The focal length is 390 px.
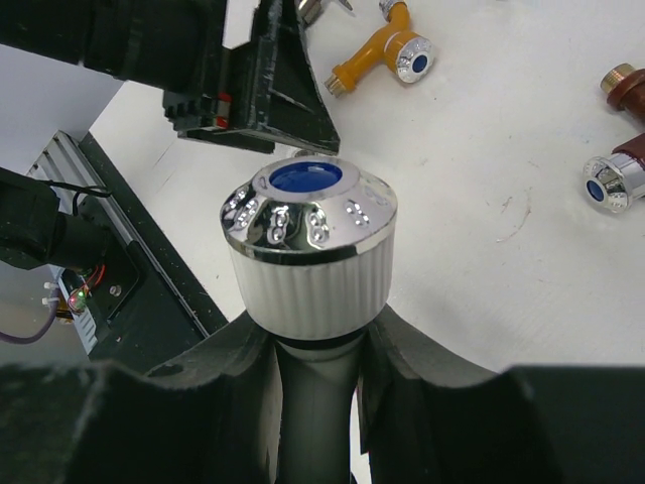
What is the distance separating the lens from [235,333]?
9.5cm

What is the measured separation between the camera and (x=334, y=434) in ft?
0.342

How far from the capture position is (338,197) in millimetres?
80

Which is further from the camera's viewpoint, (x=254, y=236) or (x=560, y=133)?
(x=560, y=133)

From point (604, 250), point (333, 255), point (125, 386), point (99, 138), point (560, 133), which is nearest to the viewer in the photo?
point (125, 386)

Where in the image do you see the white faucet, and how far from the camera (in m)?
[307, 242], 0.073 m

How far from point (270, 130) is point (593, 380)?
219 millimetres

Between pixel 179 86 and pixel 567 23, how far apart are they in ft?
1.003

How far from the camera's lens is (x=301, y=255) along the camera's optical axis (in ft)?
0.240

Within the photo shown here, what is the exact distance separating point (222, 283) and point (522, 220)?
27.9cm

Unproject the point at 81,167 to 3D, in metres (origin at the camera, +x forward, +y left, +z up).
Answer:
(0.605, 0.377, 0.123)

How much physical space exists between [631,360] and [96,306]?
0.515m

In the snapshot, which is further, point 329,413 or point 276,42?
point 276,42

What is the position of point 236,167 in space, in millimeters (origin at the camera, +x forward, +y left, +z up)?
(440, 98, 89)

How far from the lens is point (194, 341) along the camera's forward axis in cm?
38.7

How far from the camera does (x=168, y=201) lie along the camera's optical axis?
0.479 meters

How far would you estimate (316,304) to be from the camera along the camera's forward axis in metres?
0.080

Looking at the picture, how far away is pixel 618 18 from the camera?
297 mm
